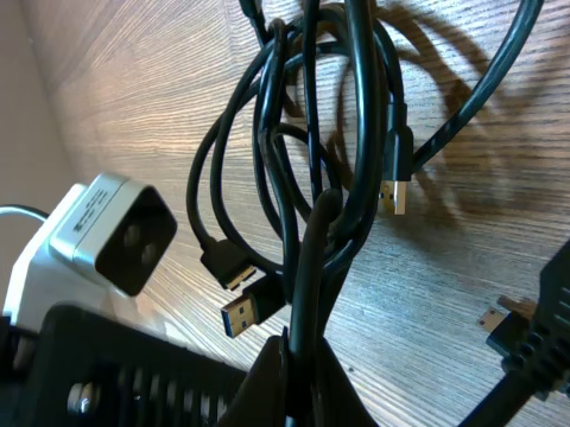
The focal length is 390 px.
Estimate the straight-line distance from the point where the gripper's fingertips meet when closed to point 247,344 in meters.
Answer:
0.266

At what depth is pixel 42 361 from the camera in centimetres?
10.2

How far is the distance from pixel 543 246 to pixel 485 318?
0.041 meters

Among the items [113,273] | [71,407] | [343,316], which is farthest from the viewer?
[343,316]

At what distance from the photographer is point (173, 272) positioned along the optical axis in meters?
0.441

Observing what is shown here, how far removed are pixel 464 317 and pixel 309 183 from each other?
0.102 m

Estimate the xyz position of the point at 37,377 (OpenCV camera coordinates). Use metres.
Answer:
(-0.064, 0.042, 0.101)

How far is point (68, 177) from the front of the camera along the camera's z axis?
0.734 meters

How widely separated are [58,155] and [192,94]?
55.2 centimetres

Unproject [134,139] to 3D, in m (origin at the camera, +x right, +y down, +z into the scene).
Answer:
(-0.159, -0.079, 0.413)

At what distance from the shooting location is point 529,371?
0.100m

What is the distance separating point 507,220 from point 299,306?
0.313 feet

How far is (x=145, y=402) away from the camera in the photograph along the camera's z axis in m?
0.106

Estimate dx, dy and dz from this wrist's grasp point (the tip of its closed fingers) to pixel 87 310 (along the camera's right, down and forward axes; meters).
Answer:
(-0.059, -0.007, 0.016)

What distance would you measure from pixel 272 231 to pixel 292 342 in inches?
7.04

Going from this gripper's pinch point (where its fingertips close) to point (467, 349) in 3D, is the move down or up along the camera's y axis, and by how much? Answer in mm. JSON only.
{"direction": "down", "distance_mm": 25}

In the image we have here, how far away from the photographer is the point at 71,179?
737 mm

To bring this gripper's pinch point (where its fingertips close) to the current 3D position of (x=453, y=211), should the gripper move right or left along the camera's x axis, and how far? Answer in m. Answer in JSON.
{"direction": "right", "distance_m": 0.064}

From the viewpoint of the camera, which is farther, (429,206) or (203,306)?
(203,306)

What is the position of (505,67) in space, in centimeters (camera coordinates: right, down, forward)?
(6.6, -4.4, 11.2)

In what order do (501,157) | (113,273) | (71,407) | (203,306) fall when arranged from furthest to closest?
(203,306)
(113,273)
(501,157)
(71,407)

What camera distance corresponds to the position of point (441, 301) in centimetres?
16.9

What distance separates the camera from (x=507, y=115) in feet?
0.414

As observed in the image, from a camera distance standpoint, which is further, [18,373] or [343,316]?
[343,316]

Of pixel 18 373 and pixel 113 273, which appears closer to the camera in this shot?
pixel 18 373

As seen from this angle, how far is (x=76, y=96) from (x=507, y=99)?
570mm

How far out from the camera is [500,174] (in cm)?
13.4
